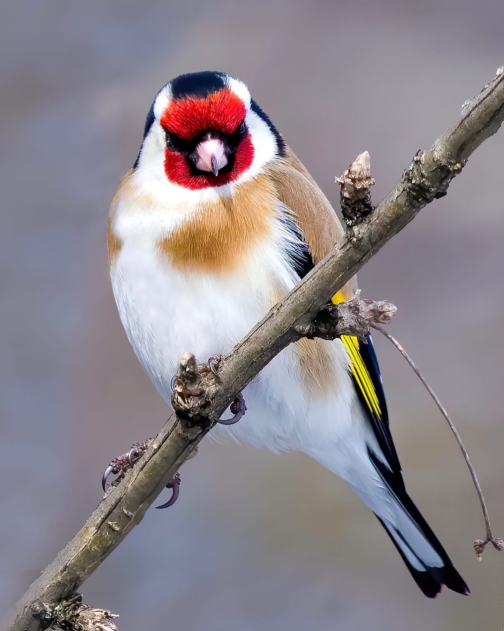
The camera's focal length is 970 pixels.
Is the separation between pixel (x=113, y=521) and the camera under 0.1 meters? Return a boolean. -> False
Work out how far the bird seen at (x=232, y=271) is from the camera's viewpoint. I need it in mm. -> 212 millimeters
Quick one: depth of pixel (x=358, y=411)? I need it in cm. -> 24.2 centimeters
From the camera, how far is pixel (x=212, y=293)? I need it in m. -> 0.212 meters
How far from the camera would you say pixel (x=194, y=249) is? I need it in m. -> 0.212 meters
